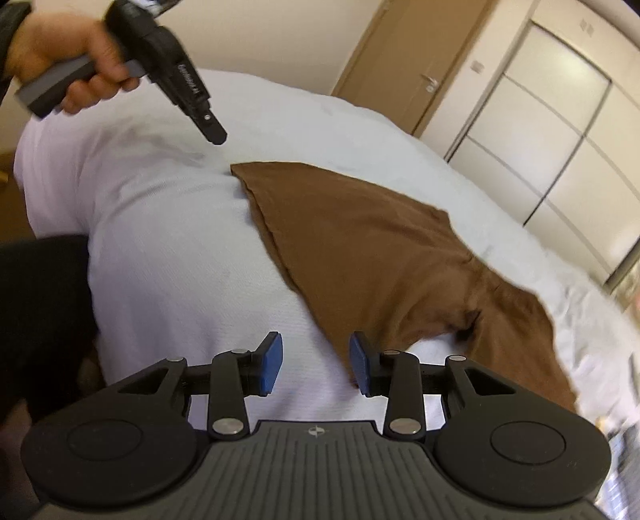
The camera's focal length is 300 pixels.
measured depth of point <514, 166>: 1.769m.
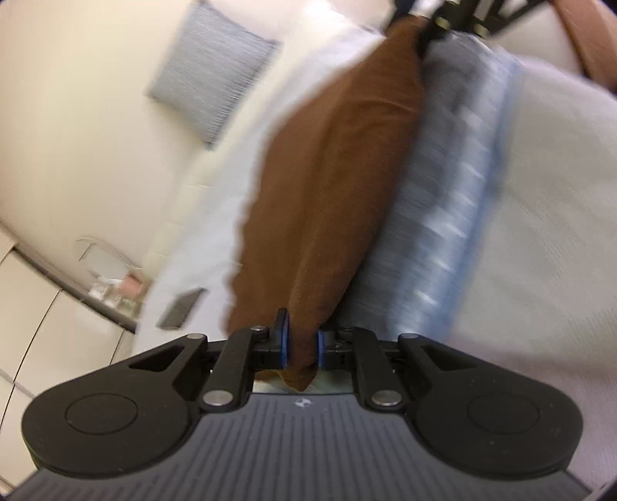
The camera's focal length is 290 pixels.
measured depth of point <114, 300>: 1.699m.
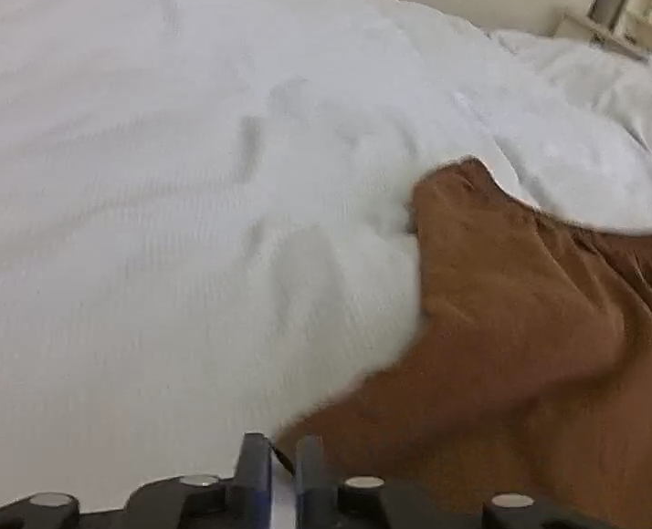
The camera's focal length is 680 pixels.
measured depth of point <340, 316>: 0.306m.
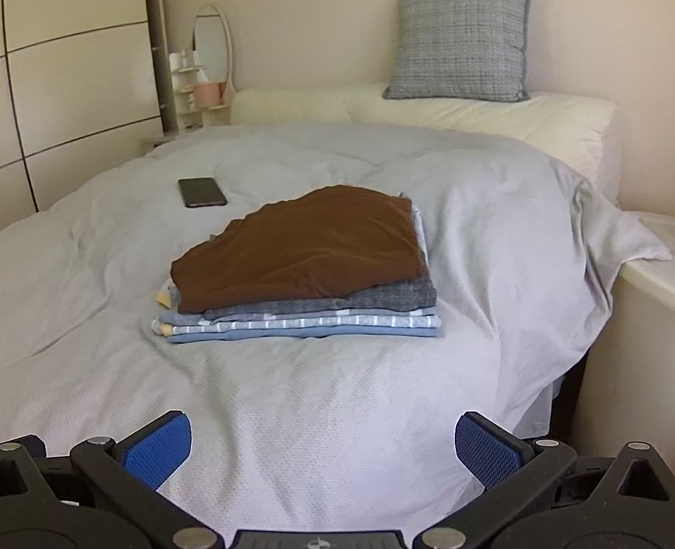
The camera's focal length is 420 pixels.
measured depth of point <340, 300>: 0.422m.
